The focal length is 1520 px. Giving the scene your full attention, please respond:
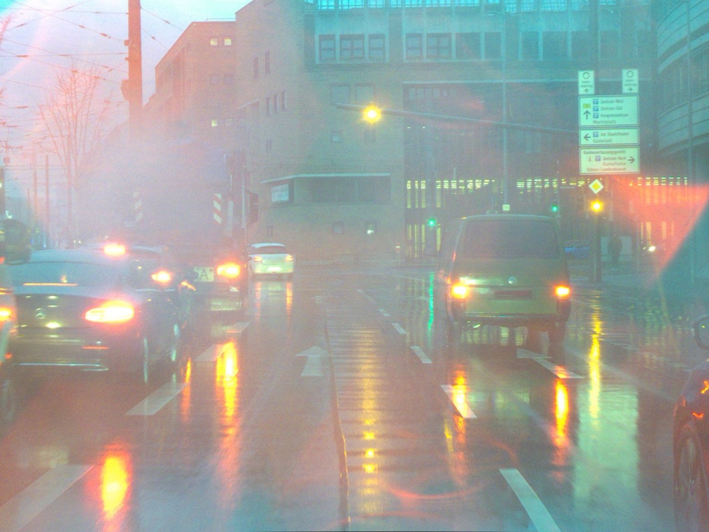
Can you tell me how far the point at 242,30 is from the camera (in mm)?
29342

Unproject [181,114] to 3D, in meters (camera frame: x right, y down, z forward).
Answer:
(-3.34, -2.92, 29.44)

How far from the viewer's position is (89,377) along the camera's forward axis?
1415 cm

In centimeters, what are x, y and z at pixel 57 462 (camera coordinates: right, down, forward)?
(-274, 180, 1407)

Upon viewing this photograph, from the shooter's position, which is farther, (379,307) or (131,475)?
(379,307)

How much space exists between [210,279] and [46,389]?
1543 cm

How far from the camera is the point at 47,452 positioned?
14.1 meters

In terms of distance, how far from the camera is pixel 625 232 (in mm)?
55889

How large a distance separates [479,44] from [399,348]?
35.9m

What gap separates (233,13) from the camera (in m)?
29.3

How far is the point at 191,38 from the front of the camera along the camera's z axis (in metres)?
29.2

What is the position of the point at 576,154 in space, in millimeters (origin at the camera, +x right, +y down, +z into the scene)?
(8200, -4088, 56043)

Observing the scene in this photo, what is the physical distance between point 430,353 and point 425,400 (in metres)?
0.67

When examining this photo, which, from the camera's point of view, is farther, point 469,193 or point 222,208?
point 469,193

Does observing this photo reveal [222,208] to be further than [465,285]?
Yes

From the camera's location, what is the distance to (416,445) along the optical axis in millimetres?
21450

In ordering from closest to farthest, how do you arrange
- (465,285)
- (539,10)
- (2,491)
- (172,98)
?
1. (2,491)
2. (465,285)
3. (172,98)
4. (539,10)

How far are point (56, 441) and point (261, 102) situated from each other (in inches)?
642

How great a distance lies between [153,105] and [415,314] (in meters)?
9.86

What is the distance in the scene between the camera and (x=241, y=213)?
97.1 feet

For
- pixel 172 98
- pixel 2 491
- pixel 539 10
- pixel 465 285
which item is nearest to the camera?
pixel 2 491

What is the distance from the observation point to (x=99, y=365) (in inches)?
557

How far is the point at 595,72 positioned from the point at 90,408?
44.0 meters
